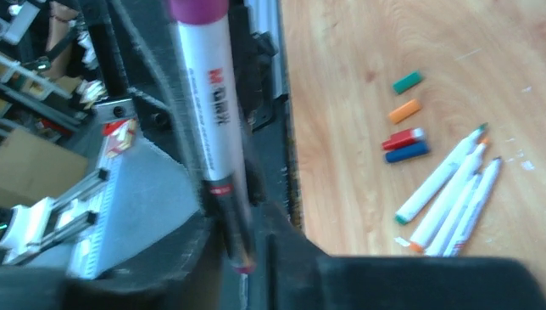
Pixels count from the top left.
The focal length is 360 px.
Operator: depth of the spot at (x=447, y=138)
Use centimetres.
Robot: About 34.1 cm.
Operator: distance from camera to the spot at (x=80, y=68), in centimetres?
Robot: About 143.6 cm.
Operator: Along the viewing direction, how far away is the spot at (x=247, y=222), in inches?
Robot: About 4.6 in.
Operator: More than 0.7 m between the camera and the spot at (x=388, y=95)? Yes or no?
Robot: No.
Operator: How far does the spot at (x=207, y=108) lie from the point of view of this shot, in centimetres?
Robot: About 8.7 cm.
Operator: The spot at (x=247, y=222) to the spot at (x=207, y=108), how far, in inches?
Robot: About 1.7 in.
